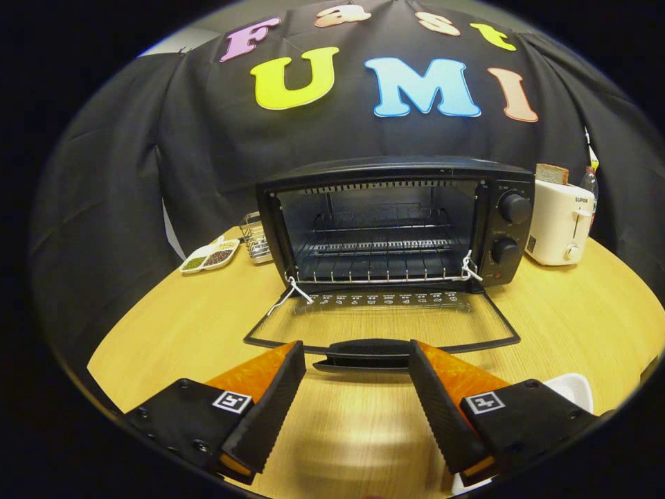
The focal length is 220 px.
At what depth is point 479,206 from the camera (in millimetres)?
205

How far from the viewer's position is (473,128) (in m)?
0.508

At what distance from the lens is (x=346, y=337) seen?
23.4 centimetres

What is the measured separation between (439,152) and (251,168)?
624mm

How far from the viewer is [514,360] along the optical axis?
0.469ft

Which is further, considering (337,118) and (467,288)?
(337,118)

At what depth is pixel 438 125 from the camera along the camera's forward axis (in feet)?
1.755

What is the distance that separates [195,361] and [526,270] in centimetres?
51.8

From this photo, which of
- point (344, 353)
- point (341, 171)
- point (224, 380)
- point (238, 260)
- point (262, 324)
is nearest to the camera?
point (224, 380)

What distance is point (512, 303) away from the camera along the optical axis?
8.43 inches

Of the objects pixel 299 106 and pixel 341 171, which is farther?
pixel 299 106

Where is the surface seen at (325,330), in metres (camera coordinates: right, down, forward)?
(-0.011, 0.109, 0.248)

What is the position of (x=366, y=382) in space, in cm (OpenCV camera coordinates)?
(2.8, 14.5, 17.4)

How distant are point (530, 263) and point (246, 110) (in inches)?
36.76

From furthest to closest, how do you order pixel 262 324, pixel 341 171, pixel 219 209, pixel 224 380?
pixel 219 209 → pixel 262 324 → pixel 341 171 → pixel 224 380

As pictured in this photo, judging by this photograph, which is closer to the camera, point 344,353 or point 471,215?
point 344,353

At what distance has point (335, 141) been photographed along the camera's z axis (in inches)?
24.35

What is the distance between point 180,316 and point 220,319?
0.093 m

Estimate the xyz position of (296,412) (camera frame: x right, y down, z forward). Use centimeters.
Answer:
(-4.1, 17.0, 14.8)

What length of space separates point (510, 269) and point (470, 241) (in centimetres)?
7.7

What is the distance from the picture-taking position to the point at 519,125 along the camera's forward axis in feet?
1.444

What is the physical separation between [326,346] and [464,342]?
15.3cm

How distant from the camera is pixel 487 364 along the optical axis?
0.505 feet
